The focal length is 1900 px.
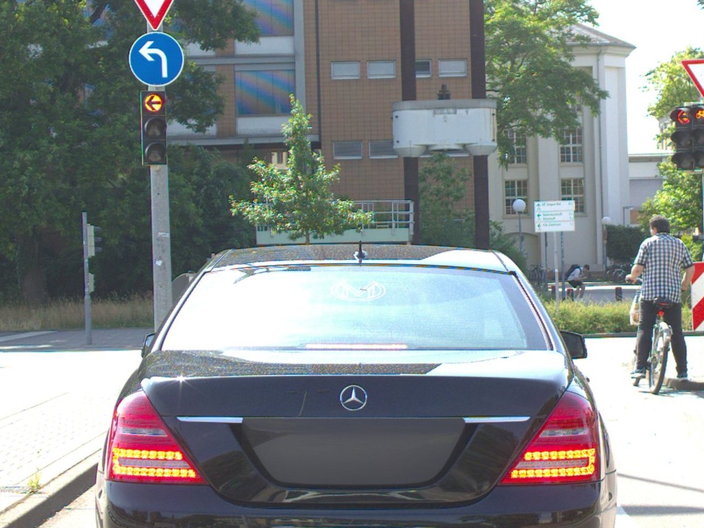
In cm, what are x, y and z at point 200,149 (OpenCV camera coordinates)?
(-566, -423, 7141)

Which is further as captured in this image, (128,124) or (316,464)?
(128,124)

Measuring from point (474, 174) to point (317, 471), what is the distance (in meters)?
68.9

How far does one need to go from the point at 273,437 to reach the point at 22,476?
615 centimetres

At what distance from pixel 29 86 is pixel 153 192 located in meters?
5.25

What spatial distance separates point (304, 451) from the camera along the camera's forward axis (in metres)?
6.08

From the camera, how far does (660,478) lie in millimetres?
12703

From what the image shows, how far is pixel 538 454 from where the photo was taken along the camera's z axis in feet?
19.8

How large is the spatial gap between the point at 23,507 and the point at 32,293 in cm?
5488

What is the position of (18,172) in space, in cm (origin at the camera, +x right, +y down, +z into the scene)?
(-1018, -279, 5843)

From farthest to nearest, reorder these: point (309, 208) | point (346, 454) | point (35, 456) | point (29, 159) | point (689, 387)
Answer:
point (29, 159) > point (309, 208) > point (689, 387) > point (35, 456) > point (346, 454)

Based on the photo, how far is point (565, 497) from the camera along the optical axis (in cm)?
609

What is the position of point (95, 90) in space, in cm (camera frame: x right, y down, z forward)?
(-952, -641, 7108)

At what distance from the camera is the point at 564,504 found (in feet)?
19.7

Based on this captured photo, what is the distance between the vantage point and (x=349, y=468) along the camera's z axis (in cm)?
583

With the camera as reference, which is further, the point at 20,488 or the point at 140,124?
the point at 140,124

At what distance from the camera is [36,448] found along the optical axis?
535 inches

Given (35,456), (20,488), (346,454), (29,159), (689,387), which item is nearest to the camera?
(346,454)

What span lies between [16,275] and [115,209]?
11.7 meters

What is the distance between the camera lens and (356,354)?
651 centimetres

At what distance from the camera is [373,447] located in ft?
19.8

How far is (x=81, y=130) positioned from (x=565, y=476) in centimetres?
5500

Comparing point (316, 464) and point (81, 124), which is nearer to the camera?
point (316, 464)
